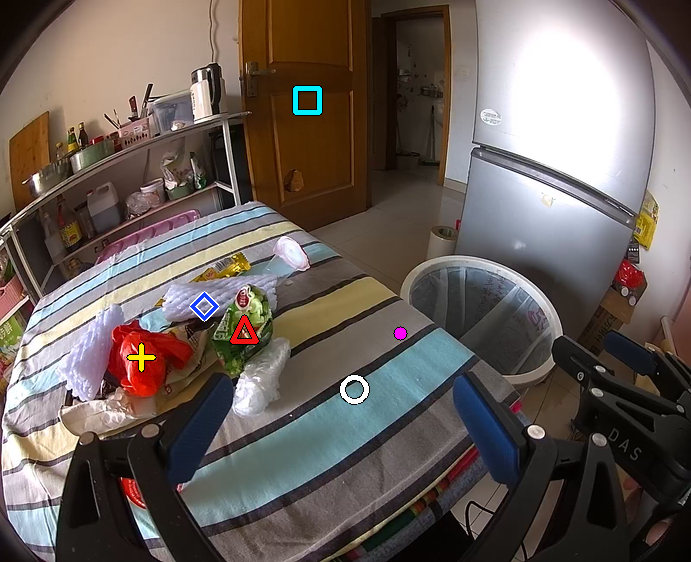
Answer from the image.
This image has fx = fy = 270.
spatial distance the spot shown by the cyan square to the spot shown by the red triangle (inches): 53
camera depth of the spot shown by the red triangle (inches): 7
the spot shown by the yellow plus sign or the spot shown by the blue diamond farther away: spot shown by the blue diamond
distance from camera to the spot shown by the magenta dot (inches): 9
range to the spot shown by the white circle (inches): 7
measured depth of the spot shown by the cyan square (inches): 41
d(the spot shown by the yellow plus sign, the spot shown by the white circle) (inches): 6
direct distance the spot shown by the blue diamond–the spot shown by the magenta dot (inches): 7
